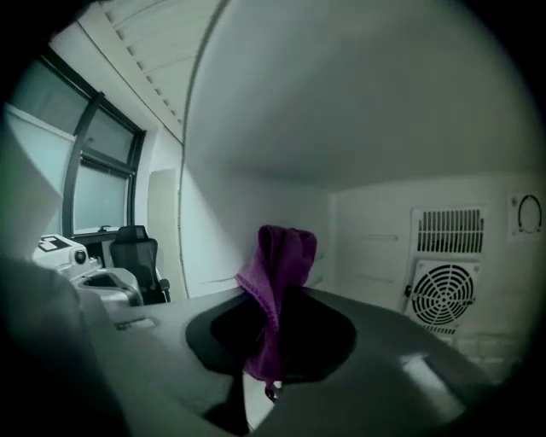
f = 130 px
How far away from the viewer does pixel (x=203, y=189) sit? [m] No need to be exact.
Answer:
0.10 metres
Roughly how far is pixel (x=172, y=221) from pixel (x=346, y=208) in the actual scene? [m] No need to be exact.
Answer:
1.77 metres
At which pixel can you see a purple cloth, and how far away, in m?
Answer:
(x=277, y=274), 0.09 metres
